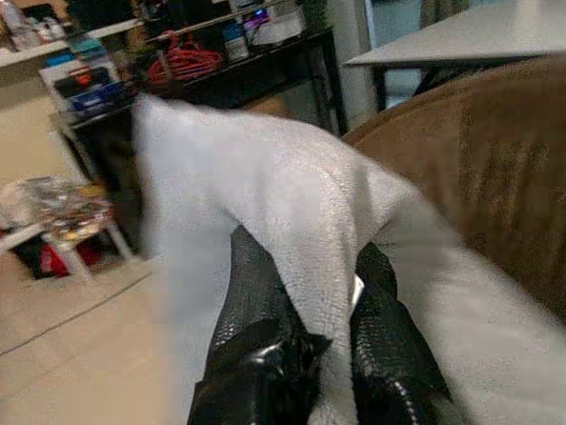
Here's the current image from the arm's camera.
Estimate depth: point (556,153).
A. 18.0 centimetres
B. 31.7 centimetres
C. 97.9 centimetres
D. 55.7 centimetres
D.
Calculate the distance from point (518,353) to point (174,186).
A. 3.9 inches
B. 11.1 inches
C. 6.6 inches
A.
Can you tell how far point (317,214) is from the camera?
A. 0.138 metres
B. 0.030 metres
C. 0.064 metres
C.
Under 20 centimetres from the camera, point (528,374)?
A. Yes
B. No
A.
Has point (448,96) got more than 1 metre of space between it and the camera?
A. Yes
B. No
B.
